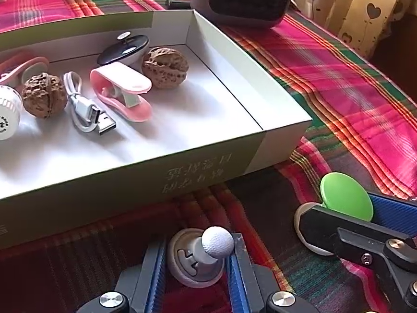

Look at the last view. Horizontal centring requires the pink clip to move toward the right.
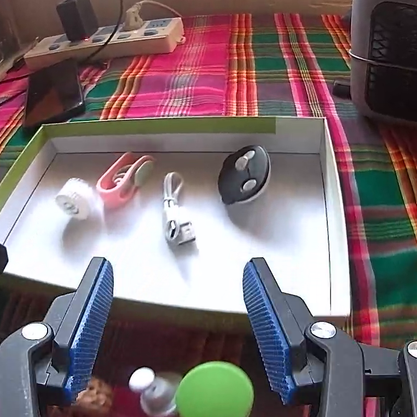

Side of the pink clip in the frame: left.
